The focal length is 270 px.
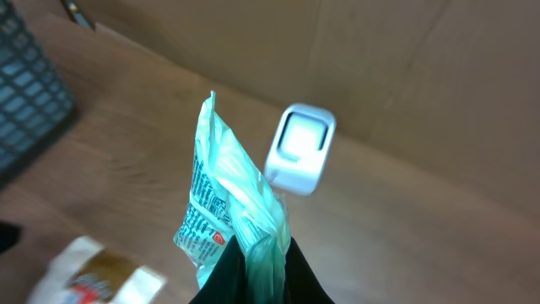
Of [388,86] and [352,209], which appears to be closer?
[388,86]

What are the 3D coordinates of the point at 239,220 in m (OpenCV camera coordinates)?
(-0.009, 0.022, 0.087)

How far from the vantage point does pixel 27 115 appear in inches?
17.25

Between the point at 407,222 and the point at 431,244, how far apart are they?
47 millimetres

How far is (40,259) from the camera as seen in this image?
0.416 meters

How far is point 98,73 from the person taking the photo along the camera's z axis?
0.620 meters

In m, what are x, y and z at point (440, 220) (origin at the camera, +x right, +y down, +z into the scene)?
(0.289, 0.117, 0.454)

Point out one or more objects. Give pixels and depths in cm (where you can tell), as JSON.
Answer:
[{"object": "scanner", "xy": [300, 148], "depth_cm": 44.1}, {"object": "crumpled teal packet", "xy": [224, 210]}]

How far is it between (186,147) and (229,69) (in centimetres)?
19.6

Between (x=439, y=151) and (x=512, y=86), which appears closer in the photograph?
(x=512, y=86)

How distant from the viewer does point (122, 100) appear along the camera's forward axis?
1.901ft

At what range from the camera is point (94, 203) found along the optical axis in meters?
0.463

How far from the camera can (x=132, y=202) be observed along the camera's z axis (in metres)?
0.465

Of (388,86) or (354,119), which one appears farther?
(354,119)

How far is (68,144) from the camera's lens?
1.711ft

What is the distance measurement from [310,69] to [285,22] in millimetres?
89

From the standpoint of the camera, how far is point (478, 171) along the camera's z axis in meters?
0.448

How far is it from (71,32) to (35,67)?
34.4cm
